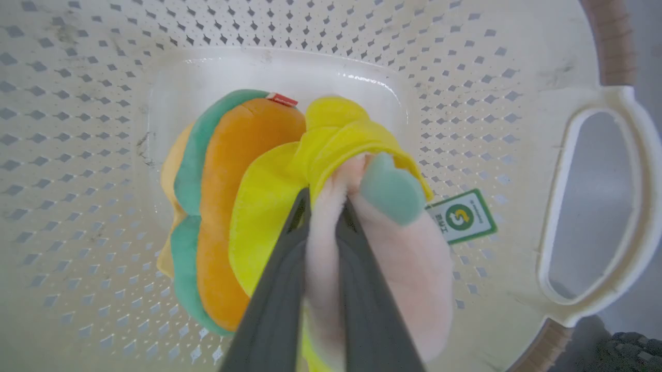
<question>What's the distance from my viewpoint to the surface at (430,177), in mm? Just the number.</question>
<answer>235</answer>
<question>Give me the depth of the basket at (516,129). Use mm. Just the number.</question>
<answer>152</answer>
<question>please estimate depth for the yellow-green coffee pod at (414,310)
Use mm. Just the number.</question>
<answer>Yellow-green coffee pod not found</answer>
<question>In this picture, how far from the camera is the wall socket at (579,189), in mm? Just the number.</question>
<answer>Not found</answer>
